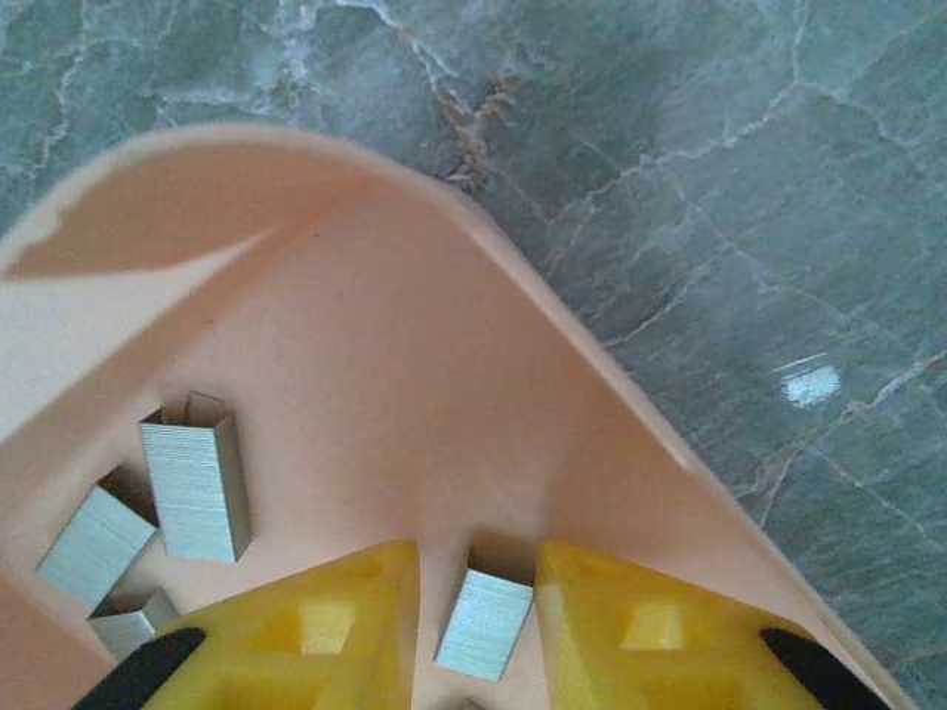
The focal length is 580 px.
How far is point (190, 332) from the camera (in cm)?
8.7
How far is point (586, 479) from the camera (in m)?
0.09
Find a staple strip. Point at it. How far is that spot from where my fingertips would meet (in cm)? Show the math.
Where the fingertips would meet: pixel (481, 567), depth: about 9.3 cm
Staple strip: pixel (486, 624), depth: about 9.7 cm
Ahead = object depth - fingertip depth = 9.7 - 9.3 = 0.4 cm
Right of the fingertips: about 0.1 cm
Down from the fingertips: about 1.1 cm
Total distance = sqrt(ahead^2 + right^2 + down^2) = sqrt(0.4^2 + 0.1^2 + 1.1^2) = 1.2 cm
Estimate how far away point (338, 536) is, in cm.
10.1
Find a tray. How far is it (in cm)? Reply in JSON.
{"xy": [444, 355], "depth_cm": 8.6}
